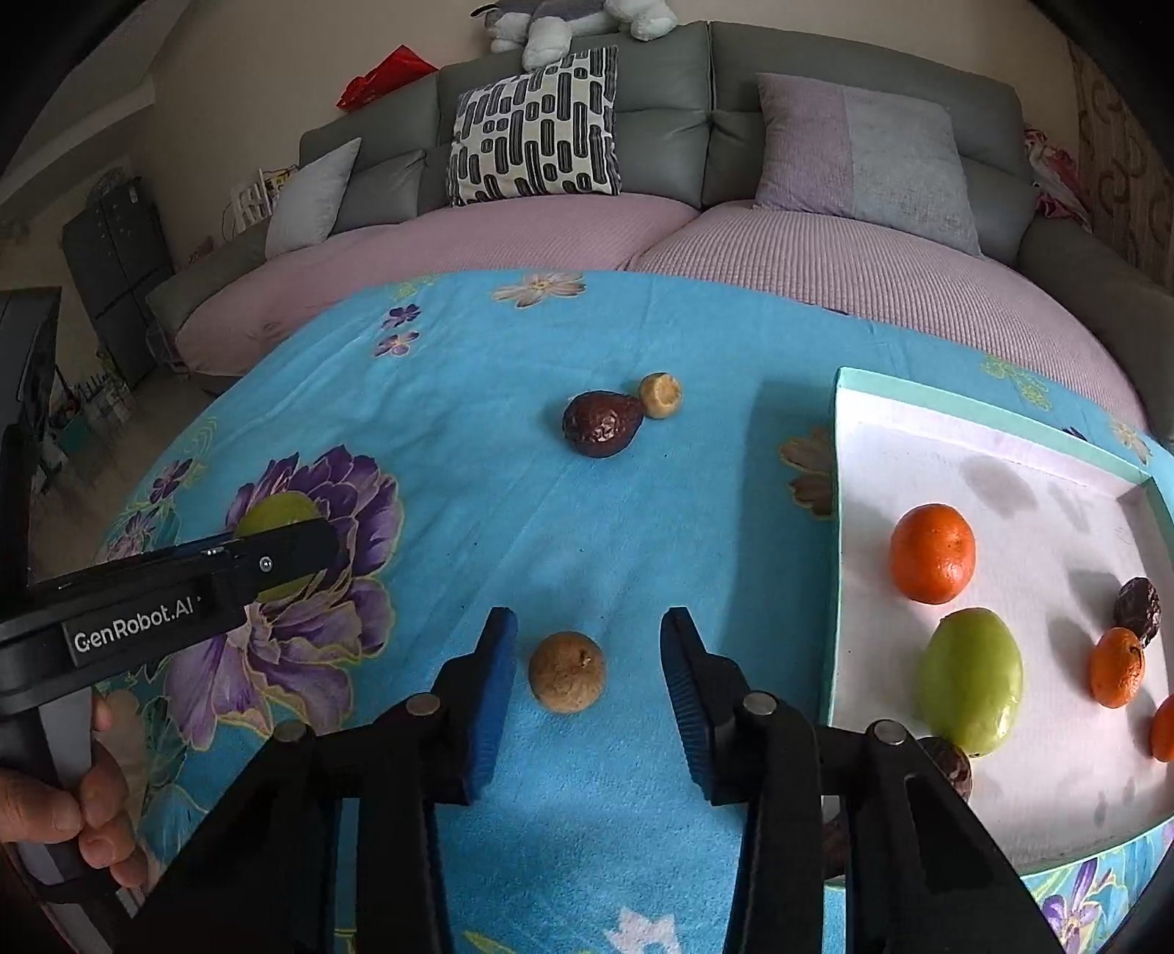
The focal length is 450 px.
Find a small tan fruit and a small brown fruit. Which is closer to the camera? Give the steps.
Small tan fruit: at (658, 389), depth ≈ 22.9 cm
Small brown fruit: at (569, 671), depth ≈ 13.2 cm
Compare the depths: 13.2 < 22.9
Answer: small brown fruit
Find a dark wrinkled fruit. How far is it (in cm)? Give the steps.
Position in the image: (601, 422)
Opposite edges: (568, 405), (631, 437)
Span in the image = sqrt((631 - 568)^2 + (437 - 405)^2) = 71 px
Physical span ≈ 3.4 cm
Distance = focal length * physical span / span in the image = 450 * 3.4 / 71 = 21.5 cm
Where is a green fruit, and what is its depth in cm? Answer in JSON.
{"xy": [952, 690], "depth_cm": 9.3}
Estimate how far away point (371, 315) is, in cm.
39.4
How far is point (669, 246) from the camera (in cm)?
46.6
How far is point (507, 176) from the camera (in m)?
0.706
